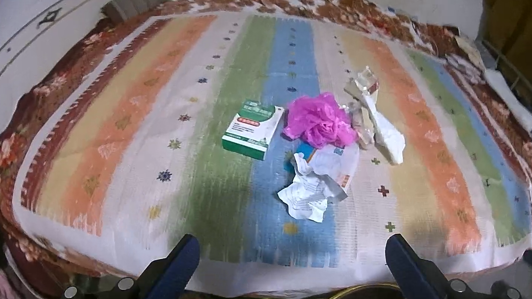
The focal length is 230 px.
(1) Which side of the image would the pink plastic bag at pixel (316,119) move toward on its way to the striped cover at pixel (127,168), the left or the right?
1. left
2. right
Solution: 1
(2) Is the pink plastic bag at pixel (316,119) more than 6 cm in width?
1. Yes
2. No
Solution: 1
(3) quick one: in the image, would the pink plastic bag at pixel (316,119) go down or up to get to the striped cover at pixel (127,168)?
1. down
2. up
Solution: 1
